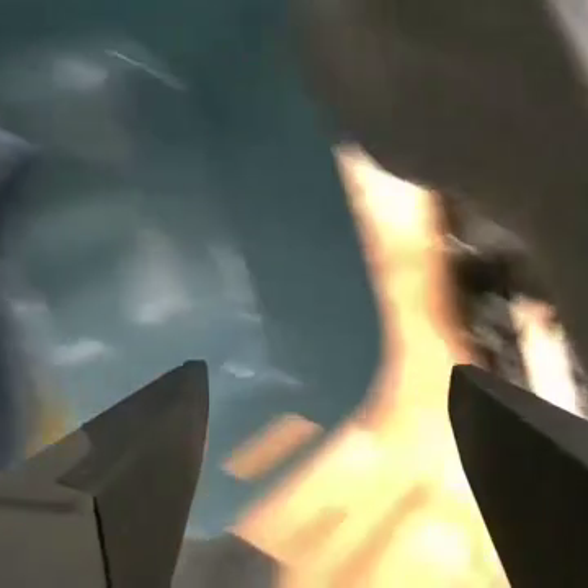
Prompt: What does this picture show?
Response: It is a blurry close-up of two dark gripper fingers in front of a teal surface and a very bright cream and orange area.

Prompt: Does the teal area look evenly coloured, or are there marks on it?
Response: It has pale, blurry streaks and smudges across it.

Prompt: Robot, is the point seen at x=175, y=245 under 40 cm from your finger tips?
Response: Yes

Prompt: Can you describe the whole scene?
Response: Two dark, pointed gripper fingers come in from the lower left and lower right. Behind them, a blurred teal area fills much of the left side, while a glaring cream and orange area runs down towards the bottom right. A large dark grey-brown shape covers the upper right, and motion blur makes most things hard to identify.

